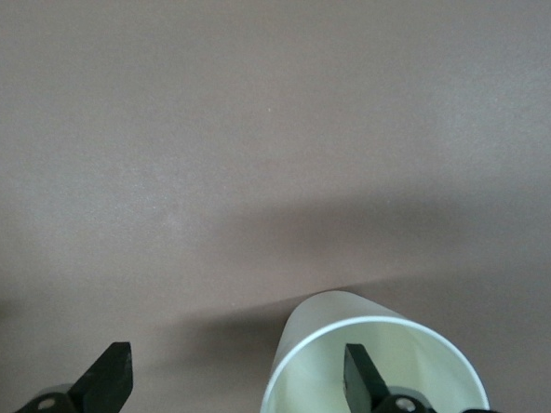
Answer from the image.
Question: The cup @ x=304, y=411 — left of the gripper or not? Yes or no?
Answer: No.

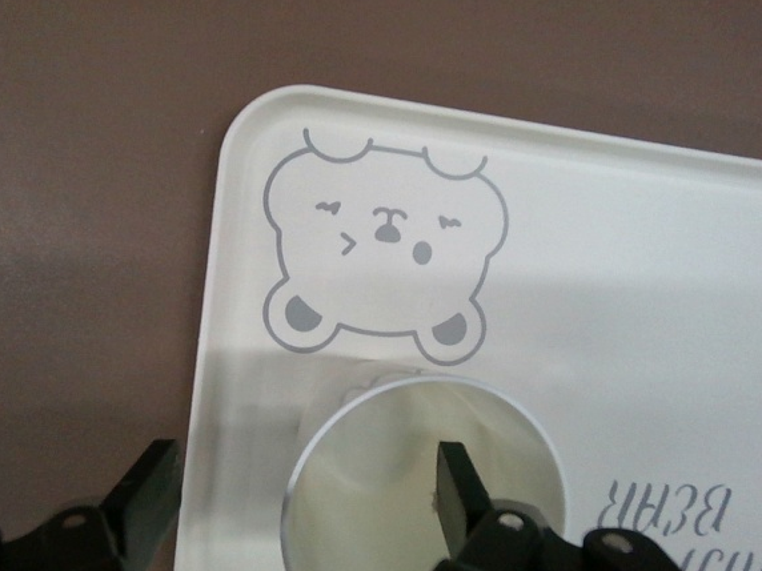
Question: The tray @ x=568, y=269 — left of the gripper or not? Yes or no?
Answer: No.

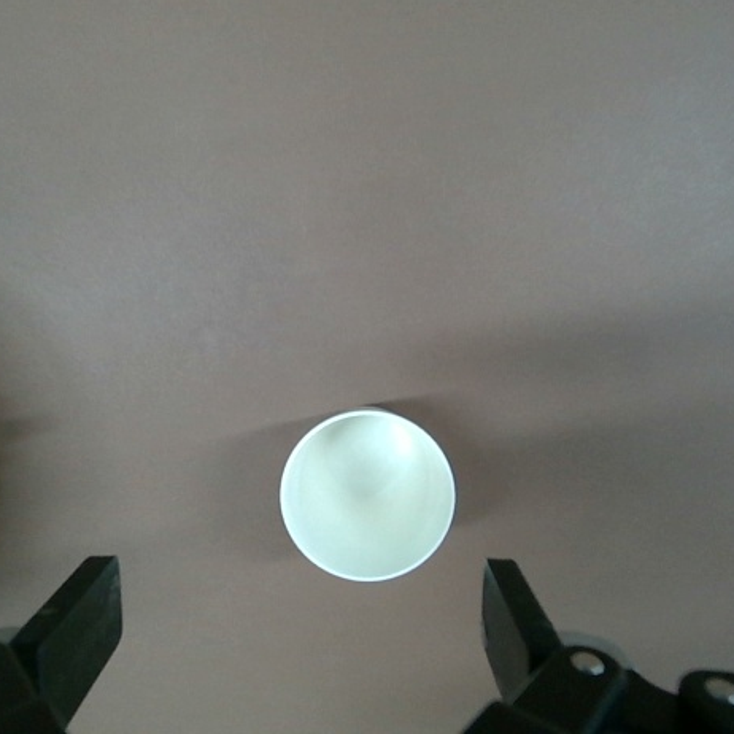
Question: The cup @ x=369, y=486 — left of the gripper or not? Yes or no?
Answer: No.

